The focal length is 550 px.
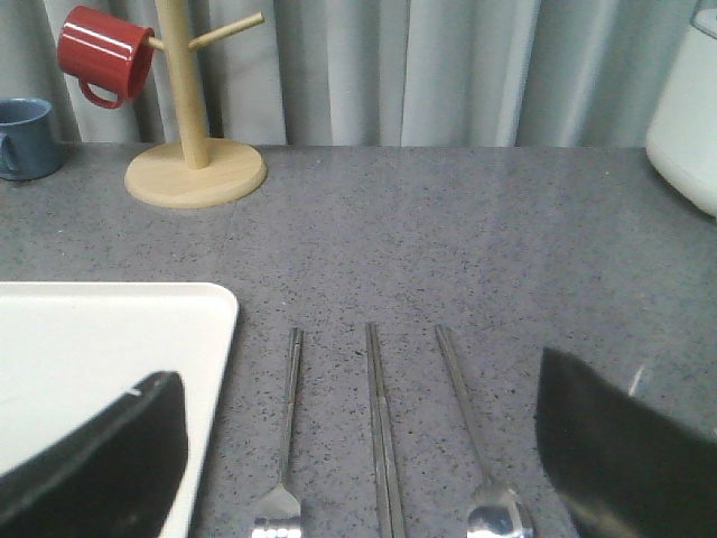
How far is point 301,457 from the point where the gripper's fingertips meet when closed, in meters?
0.237

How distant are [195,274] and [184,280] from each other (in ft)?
0.039

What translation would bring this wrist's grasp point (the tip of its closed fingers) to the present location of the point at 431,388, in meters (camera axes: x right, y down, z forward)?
(0.049, 0.058, 0.261)

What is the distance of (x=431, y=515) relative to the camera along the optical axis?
0.306 meters

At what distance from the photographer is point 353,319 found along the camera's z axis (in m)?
0.431

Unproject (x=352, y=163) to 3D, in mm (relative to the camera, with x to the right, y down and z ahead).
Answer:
(-3, -110, 653)

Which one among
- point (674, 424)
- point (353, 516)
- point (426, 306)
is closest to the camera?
point (674, 424)

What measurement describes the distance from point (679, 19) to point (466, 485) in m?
0.575

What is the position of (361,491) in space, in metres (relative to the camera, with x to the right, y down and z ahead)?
(0.003, 0.134, 0.317)

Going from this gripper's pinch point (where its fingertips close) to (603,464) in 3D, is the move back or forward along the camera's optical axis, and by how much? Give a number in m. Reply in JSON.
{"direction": "back", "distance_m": 0.025}

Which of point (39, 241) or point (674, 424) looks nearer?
point (674, 424)

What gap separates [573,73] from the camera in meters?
0.661

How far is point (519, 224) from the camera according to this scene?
0.550 metres

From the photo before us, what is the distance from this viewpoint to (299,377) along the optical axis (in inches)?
15.12

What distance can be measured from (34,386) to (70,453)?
0.339 metres

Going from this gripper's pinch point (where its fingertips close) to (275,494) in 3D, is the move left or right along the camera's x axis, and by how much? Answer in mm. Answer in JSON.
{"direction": "left", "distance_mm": 48}

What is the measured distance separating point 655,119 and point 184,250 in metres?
0.517

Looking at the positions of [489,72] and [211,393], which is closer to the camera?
[211,393]

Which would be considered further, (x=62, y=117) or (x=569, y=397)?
(x=62, y=117)

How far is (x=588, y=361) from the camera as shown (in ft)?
1.317

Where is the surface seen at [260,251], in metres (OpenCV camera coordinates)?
(-0.087, -0.004, 0.503)

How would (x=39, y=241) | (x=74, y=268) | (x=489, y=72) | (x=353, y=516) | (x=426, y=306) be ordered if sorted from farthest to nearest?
1. (x=489, y=72)
2. (x=39, y=241)
3. (x=74, y=268)
4. (x=426, y=306)
5. (x=353, y=516)

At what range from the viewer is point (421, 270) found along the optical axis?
48.5cm

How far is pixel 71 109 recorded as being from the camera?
0.674 metres

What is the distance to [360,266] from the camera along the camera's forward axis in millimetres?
489

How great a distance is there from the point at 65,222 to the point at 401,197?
334 millimetres

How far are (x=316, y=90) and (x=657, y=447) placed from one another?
0.639 metres
